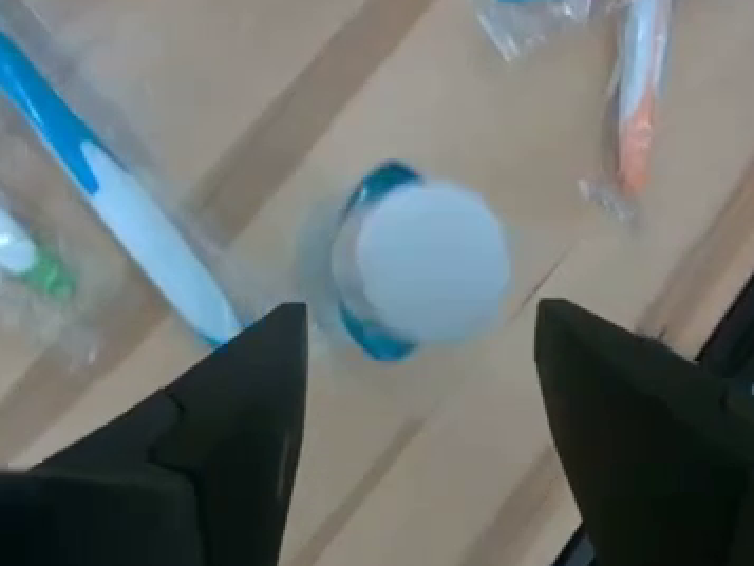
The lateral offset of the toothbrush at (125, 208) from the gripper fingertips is 7 centimetres left.
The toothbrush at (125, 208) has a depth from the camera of 17 centimetres.
